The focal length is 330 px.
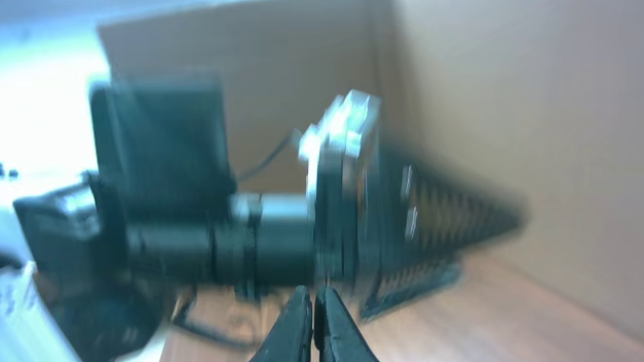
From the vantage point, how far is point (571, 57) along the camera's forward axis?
0.523 meters

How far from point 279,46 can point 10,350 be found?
79.2 cm

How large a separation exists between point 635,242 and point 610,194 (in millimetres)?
78

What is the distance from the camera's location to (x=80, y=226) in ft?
0.599

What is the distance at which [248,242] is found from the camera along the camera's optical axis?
17.3 centimetres

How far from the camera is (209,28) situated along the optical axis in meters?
0.841

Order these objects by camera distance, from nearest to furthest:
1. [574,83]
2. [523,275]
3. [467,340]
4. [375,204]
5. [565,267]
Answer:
[375,204] < [574,83] < [467,340] < [565,267] < [523,275]

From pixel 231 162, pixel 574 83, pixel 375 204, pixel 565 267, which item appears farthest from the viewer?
pixel 231 162

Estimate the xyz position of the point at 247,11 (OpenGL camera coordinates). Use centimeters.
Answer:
(-19.3, 43.6, -84.9)

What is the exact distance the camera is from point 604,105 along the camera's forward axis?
49.9cm

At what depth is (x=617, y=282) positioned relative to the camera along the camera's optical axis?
554 mm

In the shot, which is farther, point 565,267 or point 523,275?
point 523,275

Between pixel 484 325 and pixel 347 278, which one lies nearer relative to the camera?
pixel 347 278

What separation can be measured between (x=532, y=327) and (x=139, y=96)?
0.710 m

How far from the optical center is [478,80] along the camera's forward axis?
2.347ft

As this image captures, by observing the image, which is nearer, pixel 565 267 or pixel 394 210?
pixel 394 210

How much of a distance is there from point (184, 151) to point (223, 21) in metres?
0.804

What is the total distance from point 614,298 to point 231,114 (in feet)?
2.915

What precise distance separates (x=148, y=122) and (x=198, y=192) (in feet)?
0.138

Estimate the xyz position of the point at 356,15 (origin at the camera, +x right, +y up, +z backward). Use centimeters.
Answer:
(9.6, 45.4, -91.2)

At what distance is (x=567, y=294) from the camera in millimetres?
651

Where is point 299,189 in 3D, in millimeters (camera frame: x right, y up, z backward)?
(-64, -24, -947)

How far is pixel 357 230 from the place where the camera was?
0.148 meters
